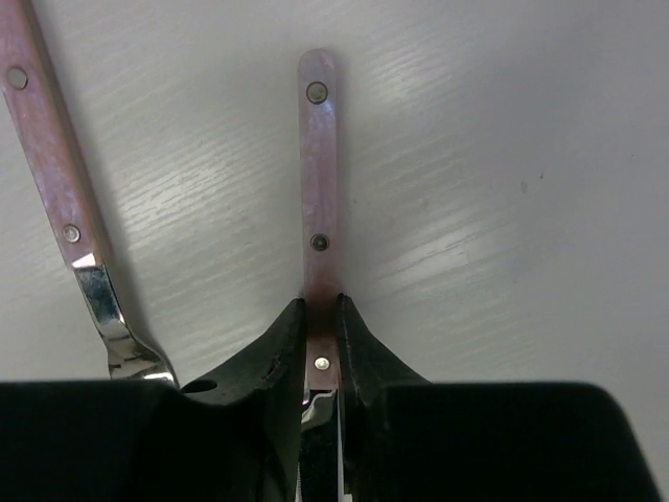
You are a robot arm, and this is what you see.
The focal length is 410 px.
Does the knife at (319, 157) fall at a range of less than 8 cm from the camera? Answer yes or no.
No
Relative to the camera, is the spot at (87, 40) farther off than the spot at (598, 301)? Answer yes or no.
No
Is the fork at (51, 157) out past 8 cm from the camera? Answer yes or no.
Yes
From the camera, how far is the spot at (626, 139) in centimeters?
13 cm
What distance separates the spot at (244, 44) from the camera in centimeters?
12 cm
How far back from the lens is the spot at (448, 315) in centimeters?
15 cm
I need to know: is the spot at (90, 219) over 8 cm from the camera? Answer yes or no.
Yes
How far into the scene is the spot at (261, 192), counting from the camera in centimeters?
14 cm
